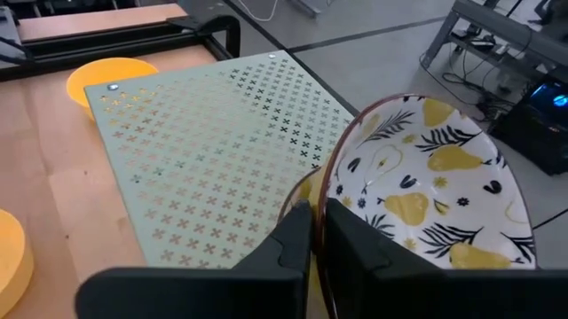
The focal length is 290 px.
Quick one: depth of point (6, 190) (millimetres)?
321 millimetres

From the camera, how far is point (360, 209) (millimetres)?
151 millimetres

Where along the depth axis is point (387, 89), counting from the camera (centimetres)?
223.2 centimetres

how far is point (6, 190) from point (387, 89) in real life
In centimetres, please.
228.3 centimetres

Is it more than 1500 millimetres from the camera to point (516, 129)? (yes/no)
Yes

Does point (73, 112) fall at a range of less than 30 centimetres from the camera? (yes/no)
No

